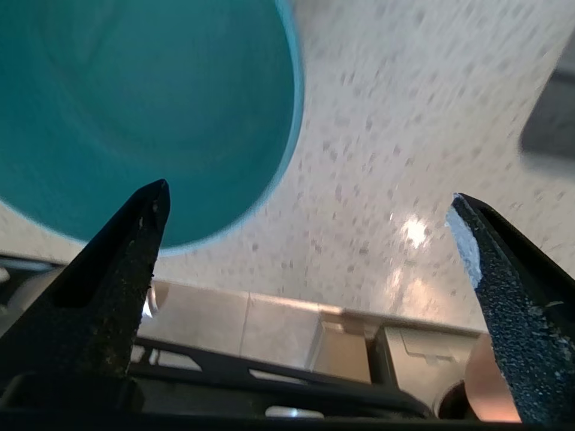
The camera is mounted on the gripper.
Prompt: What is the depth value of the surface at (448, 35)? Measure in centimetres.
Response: 15.1 centimetres

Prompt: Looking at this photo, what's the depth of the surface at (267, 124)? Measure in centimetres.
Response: 15.8 centimetres

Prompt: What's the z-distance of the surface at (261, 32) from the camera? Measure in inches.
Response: 5.9 inches

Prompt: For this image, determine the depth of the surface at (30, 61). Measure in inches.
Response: 5.9 inches

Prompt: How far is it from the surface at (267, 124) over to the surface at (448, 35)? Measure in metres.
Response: 0.079 metres

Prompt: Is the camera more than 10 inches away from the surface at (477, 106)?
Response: nope

